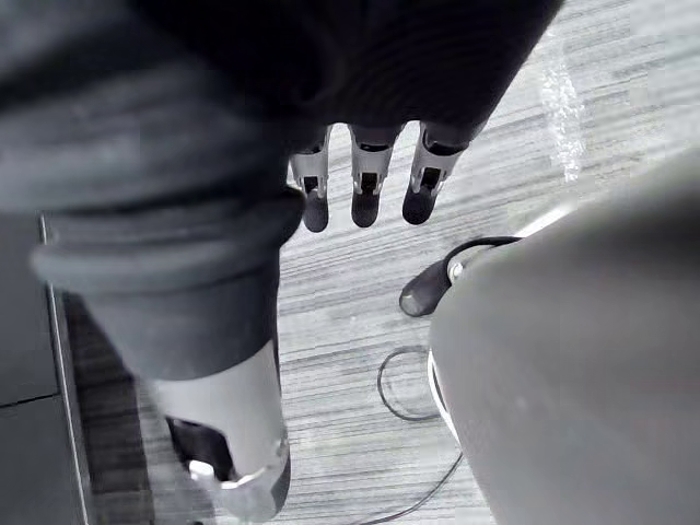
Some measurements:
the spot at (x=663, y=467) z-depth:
9.2 cm
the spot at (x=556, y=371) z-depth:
13.4 cm
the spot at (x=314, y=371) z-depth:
62.1 cm
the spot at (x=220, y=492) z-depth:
8.2 cm
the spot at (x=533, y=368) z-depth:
14.5 cm
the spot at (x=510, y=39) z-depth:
6.1 cm
